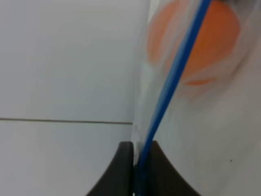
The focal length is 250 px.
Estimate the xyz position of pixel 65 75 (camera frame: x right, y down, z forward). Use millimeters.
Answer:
(-108, -38, 400)

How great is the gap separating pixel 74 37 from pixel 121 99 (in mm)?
129

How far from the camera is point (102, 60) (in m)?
0.40

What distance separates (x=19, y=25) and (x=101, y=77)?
0.14 metres

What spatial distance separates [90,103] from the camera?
42.4 centimetres

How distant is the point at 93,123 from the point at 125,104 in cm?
6.6

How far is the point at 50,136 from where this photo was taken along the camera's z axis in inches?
16.70

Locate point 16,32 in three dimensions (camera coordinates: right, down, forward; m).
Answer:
(-0.170, -0.099, 0.366)

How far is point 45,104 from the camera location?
40.9cm

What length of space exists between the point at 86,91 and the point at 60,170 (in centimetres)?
15.5

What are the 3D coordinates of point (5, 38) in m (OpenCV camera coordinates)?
(-0.187, -0.089, 0.366)

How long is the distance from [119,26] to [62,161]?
25.4 cm

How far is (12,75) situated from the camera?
384mm

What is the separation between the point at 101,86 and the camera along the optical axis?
0.42 meters

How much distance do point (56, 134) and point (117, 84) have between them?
13.5 centimetres

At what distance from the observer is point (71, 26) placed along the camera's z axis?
0.38m

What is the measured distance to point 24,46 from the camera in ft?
1.23

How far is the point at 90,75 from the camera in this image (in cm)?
40.8
